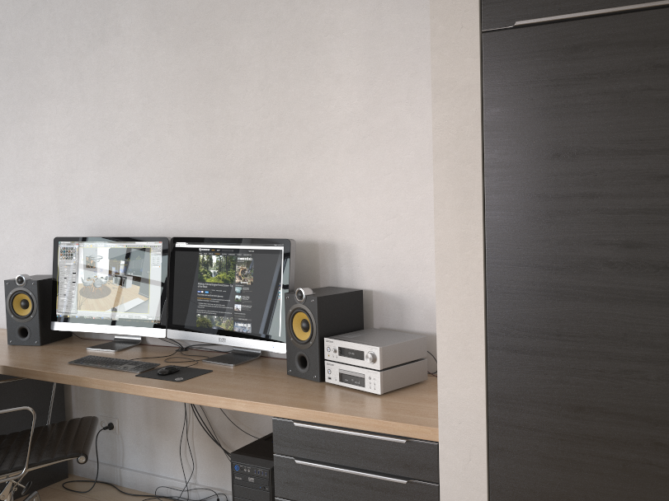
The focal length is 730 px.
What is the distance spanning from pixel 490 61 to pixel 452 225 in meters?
0.47

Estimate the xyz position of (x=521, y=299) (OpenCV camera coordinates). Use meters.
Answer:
(0.52, 0.14, 2.02)

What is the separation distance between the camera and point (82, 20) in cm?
371

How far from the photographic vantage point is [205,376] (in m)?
2.93

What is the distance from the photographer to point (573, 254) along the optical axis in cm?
193

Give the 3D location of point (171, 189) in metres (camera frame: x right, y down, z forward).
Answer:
(-0.77, -0.29, 3.49)

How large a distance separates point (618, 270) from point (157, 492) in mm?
2672

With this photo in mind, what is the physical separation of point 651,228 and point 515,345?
489 millimetres

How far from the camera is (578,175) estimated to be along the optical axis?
6.25 ft

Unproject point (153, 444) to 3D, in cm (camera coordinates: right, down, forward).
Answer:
(-90, 96, 369)

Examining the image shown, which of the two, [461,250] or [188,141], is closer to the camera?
[461,250]

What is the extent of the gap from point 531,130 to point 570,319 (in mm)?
522

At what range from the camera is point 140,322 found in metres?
3.45

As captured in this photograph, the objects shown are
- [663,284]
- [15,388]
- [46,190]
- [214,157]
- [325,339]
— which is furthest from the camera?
[46,190]

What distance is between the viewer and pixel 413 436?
2.23m

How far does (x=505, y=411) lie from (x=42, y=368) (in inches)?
80.9

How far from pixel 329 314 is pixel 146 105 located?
1.48 metres

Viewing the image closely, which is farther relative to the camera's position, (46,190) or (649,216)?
(46,190)

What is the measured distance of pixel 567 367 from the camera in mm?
1964

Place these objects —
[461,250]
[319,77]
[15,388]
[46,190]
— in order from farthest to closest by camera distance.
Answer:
[46,190], [15,388], [319,77], [461,250]

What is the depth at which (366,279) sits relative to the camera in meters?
2.96

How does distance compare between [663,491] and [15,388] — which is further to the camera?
[15,388]

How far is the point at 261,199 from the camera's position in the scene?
3214 mm
